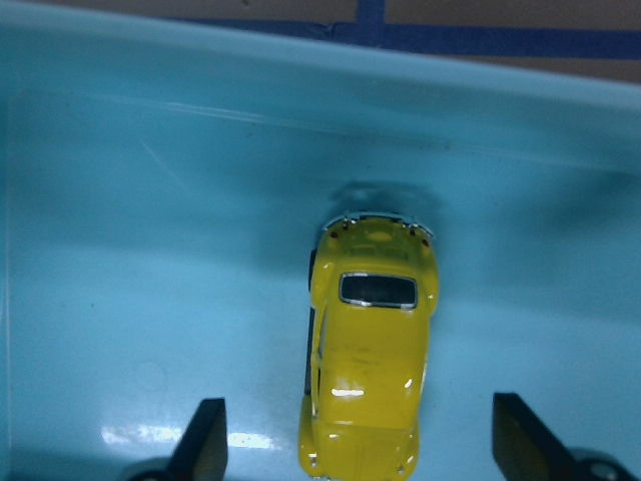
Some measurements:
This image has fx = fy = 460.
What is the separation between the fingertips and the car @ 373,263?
Something like 2.0 in.

